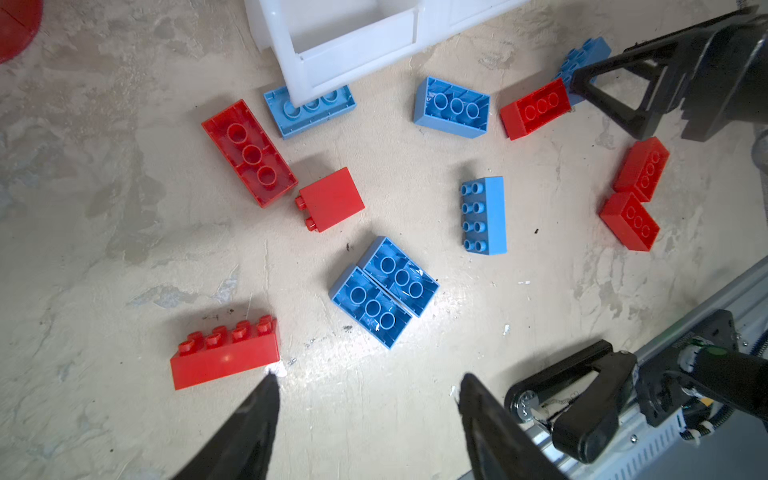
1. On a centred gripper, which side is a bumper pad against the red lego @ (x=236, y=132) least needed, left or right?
Right
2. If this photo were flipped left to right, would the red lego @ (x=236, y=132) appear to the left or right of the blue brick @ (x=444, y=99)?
Right
